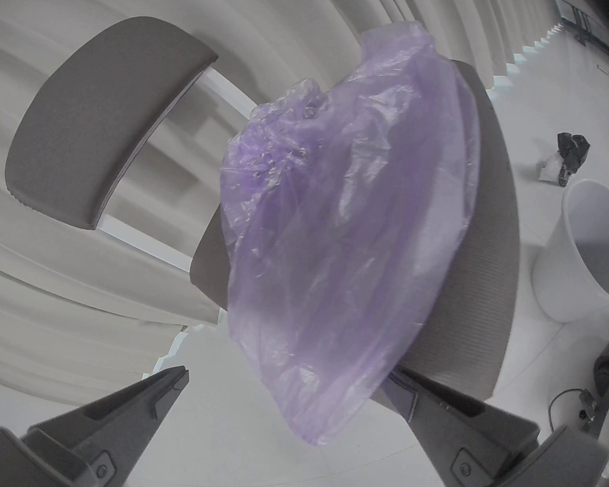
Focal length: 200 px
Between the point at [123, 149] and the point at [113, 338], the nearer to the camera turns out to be the point at [123, 149].
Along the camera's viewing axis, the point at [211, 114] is 415 millimeters out.
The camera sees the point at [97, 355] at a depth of 695 millimeters.
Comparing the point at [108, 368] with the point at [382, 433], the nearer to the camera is the point at [382, 433].
